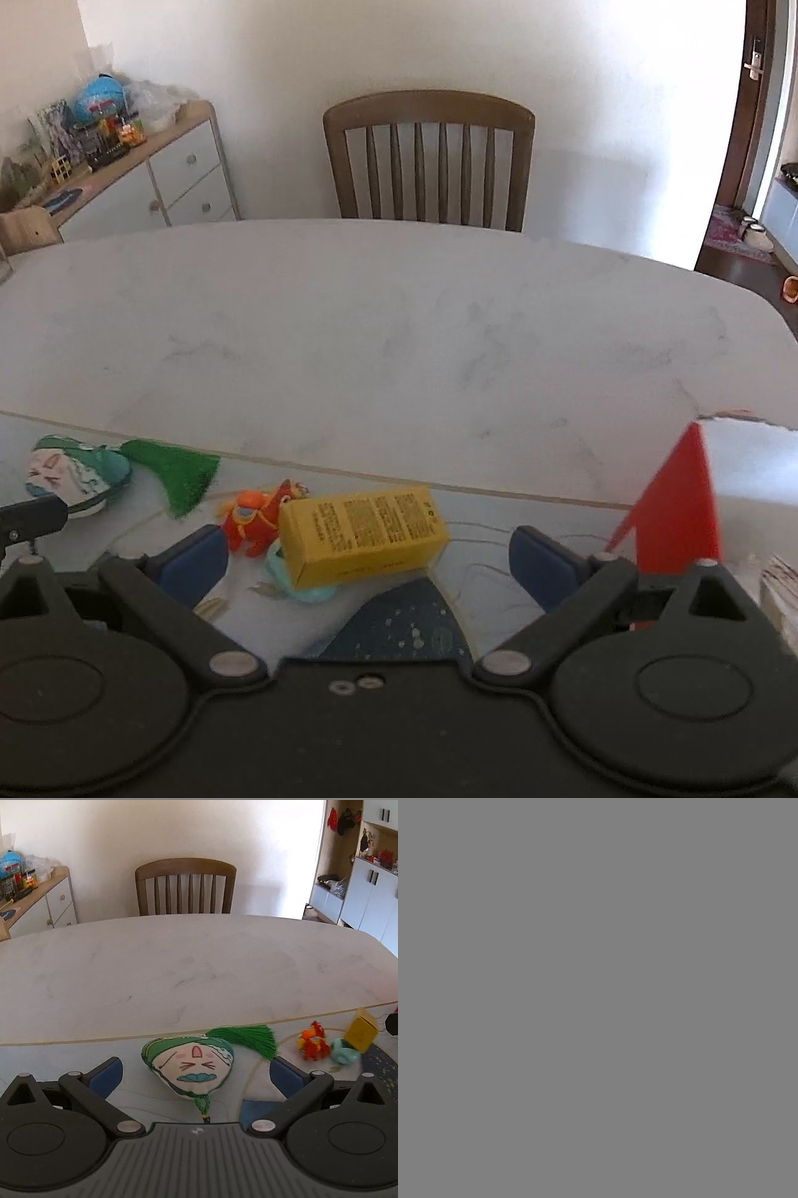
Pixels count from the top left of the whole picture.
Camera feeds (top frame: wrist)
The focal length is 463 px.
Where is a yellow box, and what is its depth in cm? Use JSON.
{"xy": [363, 536], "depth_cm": 19.3}
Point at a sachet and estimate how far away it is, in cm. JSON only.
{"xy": [71, 476], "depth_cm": 23.6}
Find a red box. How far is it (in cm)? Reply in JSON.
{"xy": [674, 508], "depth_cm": 14.3}
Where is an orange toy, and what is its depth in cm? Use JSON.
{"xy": [256, 514], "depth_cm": 23.7}
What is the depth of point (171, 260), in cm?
45.4
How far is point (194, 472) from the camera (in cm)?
27.1
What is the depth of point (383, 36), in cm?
74.4
